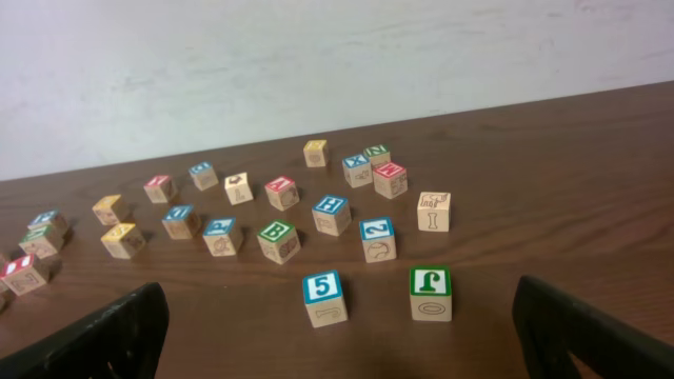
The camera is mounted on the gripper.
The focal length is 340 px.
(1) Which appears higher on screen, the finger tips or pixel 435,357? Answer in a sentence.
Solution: In the photo, the finger tips appear higher than pixel 435,357.
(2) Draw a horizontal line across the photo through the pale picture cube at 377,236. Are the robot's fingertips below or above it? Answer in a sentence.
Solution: The robot's fingertips appear below the pale picture cube at 377,236 in the photo.
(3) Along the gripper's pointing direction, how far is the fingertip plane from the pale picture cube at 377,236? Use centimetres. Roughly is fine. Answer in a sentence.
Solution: The gripper's remaining advance to be level with the pale picture cube at 377,236 is 20 cm.
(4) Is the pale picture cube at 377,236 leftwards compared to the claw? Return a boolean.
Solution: False
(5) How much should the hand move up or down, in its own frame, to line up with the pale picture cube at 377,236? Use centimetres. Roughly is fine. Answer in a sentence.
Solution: The up/down move of the end effector in its own frame that lines it up with the pale picture cube at 377,236 is 10 cm down.
